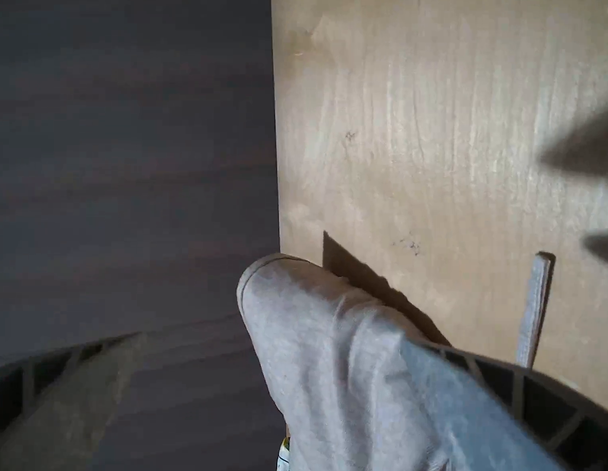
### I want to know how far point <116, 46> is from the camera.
78.1 cm

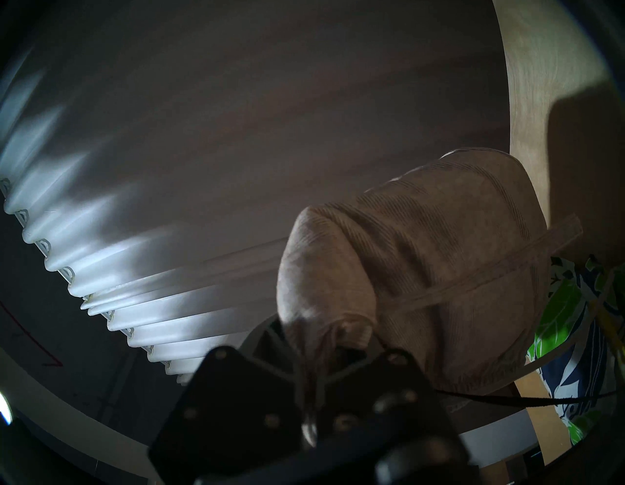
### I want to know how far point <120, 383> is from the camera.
246.5 cm

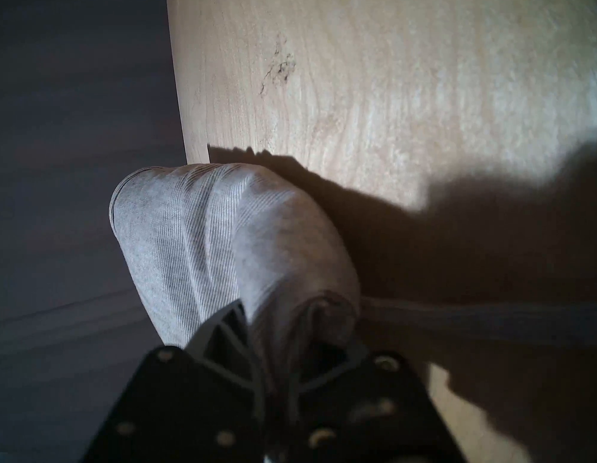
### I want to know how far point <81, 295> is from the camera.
87.1 cm

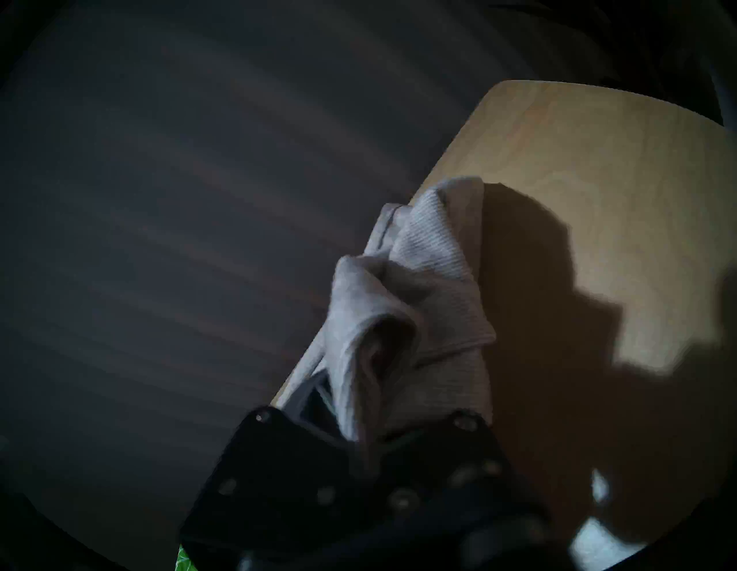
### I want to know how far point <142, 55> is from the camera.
46.4 cm

